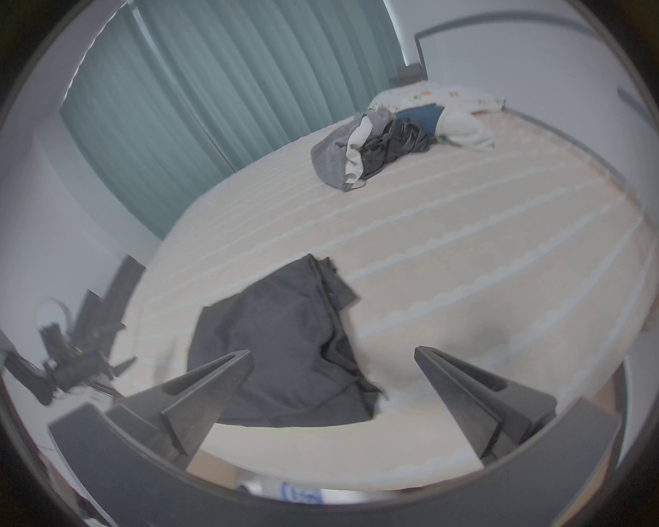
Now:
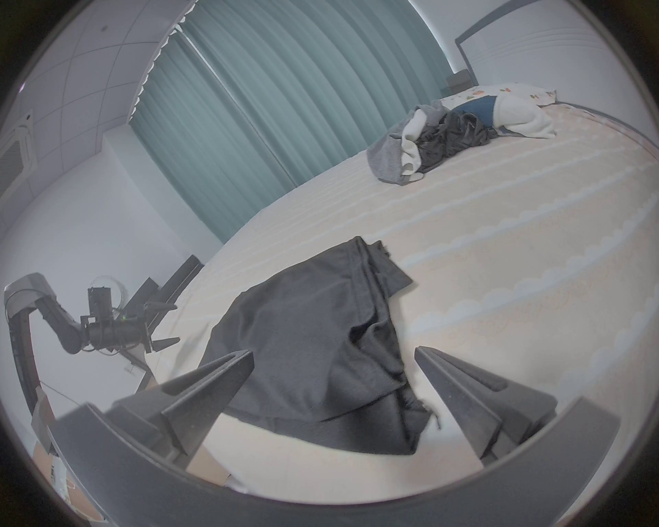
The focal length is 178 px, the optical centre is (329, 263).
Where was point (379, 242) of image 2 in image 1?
[327, 259]
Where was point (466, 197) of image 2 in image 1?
[402, 214]
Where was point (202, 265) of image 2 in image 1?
[142, 266]
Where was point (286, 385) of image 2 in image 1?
[277, 390]
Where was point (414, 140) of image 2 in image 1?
[358, 148]
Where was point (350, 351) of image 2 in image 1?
[322, 362]
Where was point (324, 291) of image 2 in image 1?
[288, 310]
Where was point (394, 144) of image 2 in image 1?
[339, 153]
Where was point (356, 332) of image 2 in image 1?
[323, 348]
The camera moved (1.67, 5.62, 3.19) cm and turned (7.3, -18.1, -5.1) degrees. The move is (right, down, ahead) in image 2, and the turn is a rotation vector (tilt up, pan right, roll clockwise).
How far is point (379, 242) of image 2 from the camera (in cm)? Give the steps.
Same point in image 1: (327, 259)
Lens distortion: small
Without the rotation = (327, 259) rotated by (-7.3, 18.1, 5.1) degrees = (384, 285)
Shift in y = 285 - 242 = 43 px
Pixels from centre = 285 - 263 = 22 px
Depth = (focal length × move down - pixels from centre × move ahead) / shift = (178 × 5.62 - 22 × 3.19) / 43 = (1000.36 - 70.18) / 43 = 930.18 / 43 = 21.6 cm
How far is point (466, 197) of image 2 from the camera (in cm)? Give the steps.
Same point in image 1: (402, 214)
Lens distortion: too large to triangulate
Estimated depth ≈ 19.6 cm
